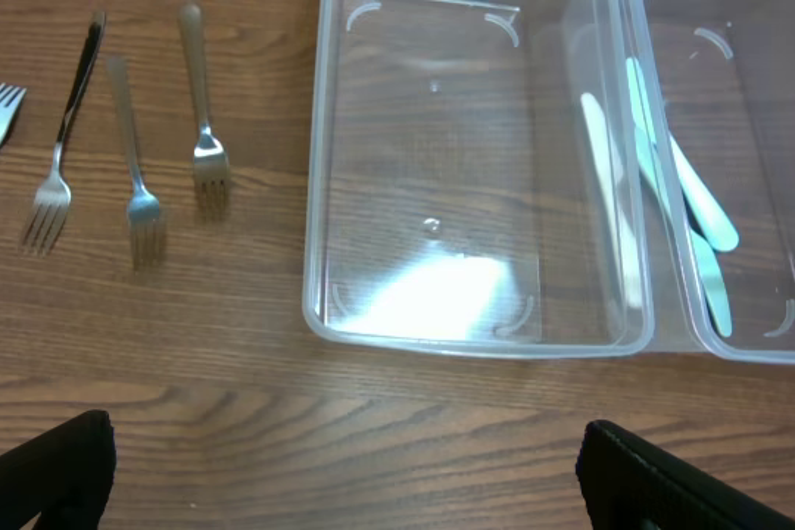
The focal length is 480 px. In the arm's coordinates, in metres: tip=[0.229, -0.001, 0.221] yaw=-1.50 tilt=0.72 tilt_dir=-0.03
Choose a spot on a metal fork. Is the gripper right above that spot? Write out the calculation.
Metal fork: pixel (146, 220)
Where the gripper would land: (314, 406)
Offset right in the image ~ -0.122 m
Offset up in the image ~ 0.125 m
Image right, in the arm's axes = (cos(yaw), sin(yaw)) = (cos(-1.50), sin(-1.50)) = (0.071, -0.997)
Image up, in the arm's axes = (-sin(yaw), cos(yaw)) = (0.997, 0.071)
Move = offset right * image right + offset up * image up = -0.122 * (0.071, -0.997) + 0.125 * (0.997, 0.071) = (0.116, 0.131) m
Goal = tip + move = (0.229, -0.001) + (0.116, 0.131) = (0.345, 0.130) m
Length of the move = sqrt(0.116**2 + 0.131**2) = 0.175 m
Lined up (within 0.02 m)? 0.175 >= 0.02, so no
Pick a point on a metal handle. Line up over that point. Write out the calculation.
Metal handle: pixel (195, 46)
Where the gripper would land: (314, 406)
Offset right in the image ~ -0.103 m
Offset up in the image ~ 0.272 m
Image right, in the arm's axes = (cos(yaw), sin(yaw)) = (cos(-1.50), sin(-1.50)) = (0.071, -0.997)
Image up, in the arm's axes = (-sin(yaw), cos(yaw)) = (0.997, 0.071)
Move = offset right * image right + offset up * image up = -0.103 * (0.071, -0.997) + 0.272 * (0.997, 0.071) = (0.264, 0.122) m
Goal = tip + move = (0.229, -0.001) + (0.264, 0.122) = (0.493, 0.121) m
Length of the move = sqrt(0.264**2 + 0.122**2) = 0.291 m
Lined up before moving (within 0.02 m)? 0.291 >= 0.02, so no
